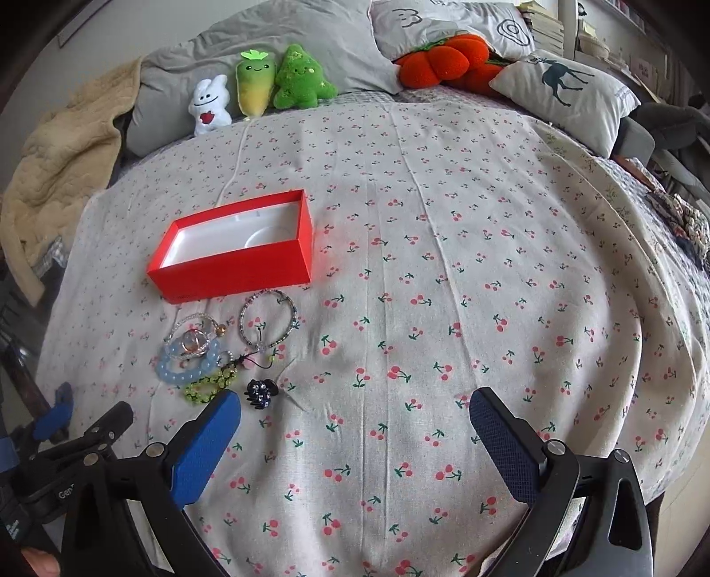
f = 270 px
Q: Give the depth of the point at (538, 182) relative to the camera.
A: roughly 34.2 cm
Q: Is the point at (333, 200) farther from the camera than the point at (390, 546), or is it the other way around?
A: the point at (333, 200)
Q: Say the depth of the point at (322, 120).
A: roughly 43.1 cm
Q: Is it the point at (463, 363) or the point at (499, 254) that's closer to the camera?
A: the point at (463, 363)
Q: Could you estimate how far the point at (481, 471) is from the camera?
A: roughly 15.7 cm
